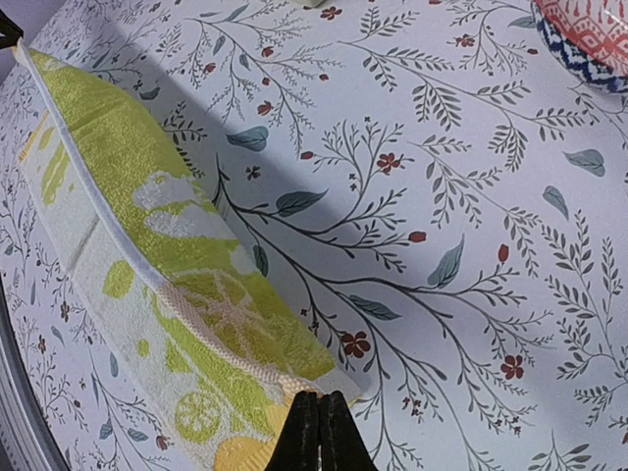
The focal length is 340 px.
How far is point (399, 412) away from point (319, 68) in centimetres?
22.8

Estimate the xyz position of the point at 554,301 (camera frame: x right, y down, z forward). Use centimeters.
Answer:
(13.3, 3.8, 15.1)

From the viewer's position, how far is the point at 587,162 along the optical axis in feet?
0.52

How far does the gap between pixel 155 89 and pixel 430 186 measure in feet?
0.82

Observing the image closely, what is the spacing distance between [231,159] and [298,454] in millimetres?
197

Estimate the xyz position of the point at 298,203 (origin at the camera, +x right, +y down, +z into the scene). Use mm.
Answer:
(-10, -18, 202)

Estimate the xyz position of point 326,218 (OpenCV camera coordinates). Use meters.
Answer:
(0.006, -0.009, 0.196)

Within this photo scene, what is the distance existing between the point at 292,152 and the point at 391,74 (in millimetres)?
86

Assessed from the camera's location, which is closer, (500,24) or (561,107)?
(561,107)

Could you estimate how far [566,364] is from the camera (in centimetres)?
14.2

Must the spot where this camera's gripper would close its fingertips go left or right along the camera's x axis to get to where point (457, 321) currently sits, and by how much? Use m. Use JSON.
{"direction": "right", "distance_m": 0.075}

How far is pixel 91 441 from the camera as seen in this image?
0.21m

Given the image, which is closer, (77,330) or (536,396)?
(536,396)

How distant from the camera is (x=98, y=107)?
18.7cm

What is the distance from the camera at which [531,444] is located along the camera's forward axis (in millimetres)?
137

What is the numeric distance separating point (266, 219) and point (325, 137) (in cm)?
6.3

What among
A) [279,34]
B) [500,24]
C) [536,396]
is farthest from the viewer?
[279,34]

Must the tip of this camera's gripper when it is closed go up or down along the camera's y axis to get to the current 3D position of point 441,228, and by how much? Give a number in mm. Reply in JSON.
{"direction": "up", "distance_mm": 55}

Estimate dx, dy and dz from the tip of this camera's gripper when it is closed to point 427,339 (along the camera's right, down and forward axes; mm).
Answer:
(59, 5, 74)

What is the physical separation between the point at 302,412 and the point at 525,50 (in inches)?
10.03

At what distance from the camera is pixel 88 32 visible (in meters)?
0.35

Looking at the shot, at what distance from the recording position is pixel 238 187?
0.710 ft

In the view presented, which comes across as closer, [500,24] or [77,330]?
[500,24]

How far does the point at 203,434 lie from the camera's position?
18.6cm

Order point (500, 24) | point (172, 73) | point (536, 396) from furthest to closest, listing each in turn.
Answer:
point (172, 73) > point (500, 24) > point (536, 396)

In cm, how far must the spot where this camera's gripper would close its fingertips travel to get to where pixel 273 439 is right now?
10.8

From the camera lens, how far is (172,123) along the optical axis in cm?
24.7
